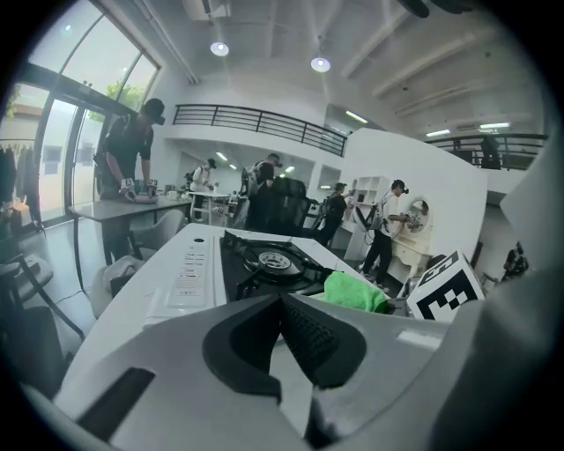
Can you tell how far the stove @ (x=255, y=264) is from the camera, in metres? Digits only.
0.26
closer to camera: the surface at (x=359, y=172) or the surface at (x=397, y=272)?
surface at (x=397, y=272)
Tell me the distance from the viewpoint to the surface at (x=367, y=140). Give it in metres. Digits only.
2.85
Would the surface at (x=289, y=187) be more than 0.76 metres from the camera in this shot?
Yes
